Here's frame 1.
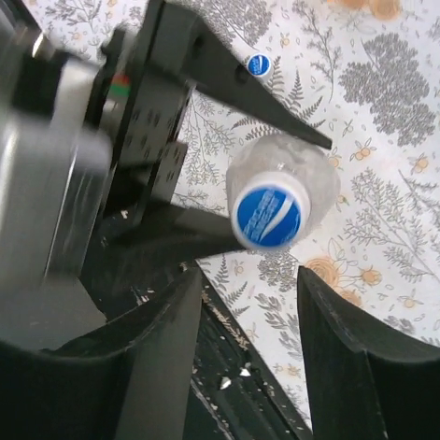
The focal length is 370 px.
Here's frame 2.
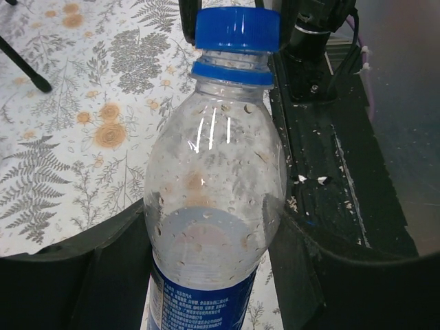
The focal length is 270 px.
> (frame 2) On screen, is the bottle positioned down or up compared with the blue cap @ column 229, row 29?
Down
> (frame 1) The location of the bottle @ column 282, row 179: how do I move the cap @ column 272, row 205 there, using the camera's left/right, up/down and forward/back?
0.4 centimetres to the right, 1.0 centimetres up, 0.1 centimetres back
